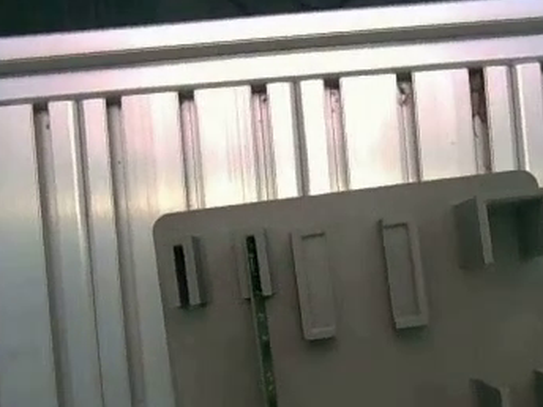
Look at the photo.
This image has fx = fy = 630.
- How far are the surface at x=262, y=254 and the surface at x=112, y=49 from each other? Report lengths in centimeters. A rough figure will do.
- My estimate is 14 centimeters.
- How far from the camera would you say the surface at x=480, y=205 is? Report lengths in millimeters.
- 293 millimeters, roughly.
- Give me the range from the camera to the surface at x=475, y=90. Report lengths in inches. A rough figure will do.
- The depth is 14 inches.
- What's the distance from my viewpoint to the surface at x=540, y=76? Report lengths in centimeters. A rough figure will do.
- Around 35 centimeters.
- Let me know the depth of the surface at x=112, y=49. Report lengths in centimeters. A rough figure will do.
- Close to 35 centimeters.
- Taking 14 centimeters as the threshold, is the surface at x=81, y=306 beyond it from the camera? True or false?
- true
